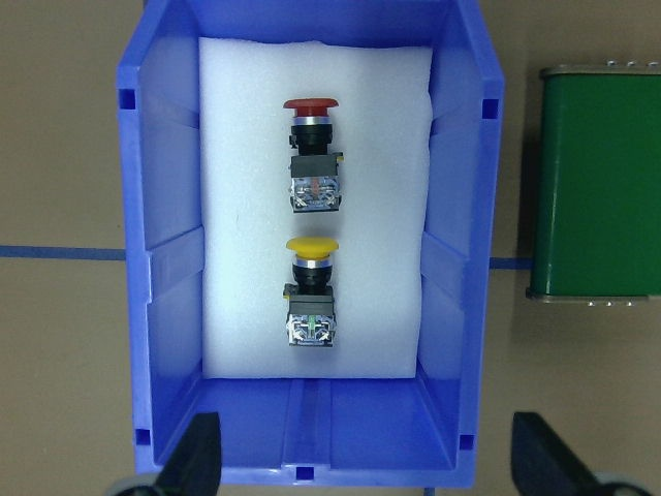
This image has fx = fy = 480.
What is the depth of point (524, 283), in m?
0.408
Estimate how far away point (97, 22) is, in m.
0.368
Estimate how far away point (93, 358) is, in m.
0.412
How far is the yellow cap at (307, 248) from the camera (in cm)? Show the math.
Actual size ~ 3.5 cm
Opposite edges: (288, 248), (337, 248)
Size in the image = 337 - 288 = 49 px
Depth = focal length * actual size / size in the image = 480 * 3.5 / 49 = 34.3 cm
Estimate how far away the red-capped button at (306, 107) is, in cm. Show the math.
Actual size ~ 2.9 cm
Opposite edges: (284, 107), (327, 107)
Size in the image = 327 - 284 = 43 px
Depth = focal length * actual size / size in the image = 480 * 2.9 / 43 = 32.4 cm
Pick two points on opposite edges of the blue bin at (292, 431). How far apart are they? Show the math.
Actual size ~ 19.7 cm
Opposite edges: (126, 243), (490, 243)
Size in the image = 490 - 126 = 364 px
